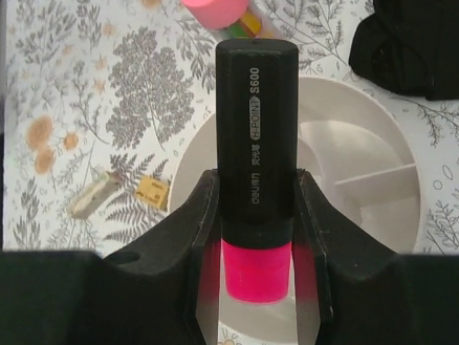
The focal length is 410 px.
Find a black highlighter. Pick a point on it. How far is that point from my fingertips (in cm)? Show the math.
Where the fingertips would meet: at (261, 181), depth ≈ 14.9 cm
Black highlighter: at (257, 70), depth ≈ 12.0 cm
Forward = object depth − fingertip depth = 12.0 − 14.9 = -2.9 cm
Right of the fingertips ≈ -0.1 cm
Down from the fingertips ≈ -3.6 cm
Distance = √(forward² + right² + down²) = √((-2.9)² + (-0.1)² + (-3.6)²) = 4.6 cm
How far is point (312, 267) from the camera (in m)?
0.08
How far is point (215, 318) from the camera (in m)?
0.10
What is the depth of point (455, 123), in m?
0.30
